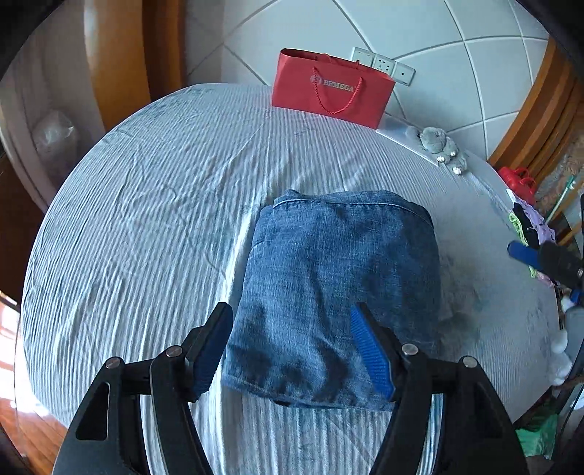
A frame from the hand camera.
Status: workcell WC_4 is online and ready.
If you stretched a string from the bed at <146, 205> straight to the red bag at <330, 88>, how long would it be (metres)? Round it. The real-world distance between the bed at <146, 205> and the red bag at <330, 88> is approximately 0.42 metres.
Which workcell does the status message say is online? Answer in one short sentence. The workcell that is online is WC_4.
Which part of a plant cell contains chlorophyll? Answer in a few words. The chloroplasts
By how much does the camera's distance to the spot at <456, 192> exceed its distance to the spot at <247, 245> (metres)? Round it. The spot at <456, 192> is farther from the camera than the spot at <247, 245> by 0.13 metres.
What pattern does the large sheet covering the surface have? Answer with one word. Striped
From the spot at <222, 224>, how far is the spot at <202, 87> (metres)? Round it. From the spot at <222, 224> to the spot at <202, 87> it is 0.52 metres.
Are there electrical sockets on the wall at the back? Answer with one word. Yes
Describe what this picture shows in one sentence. Black robot grippers reach toward a blue denim garment lying on a striped, light grey-blue sheet, with a red bag and a grey plush toy behind it.
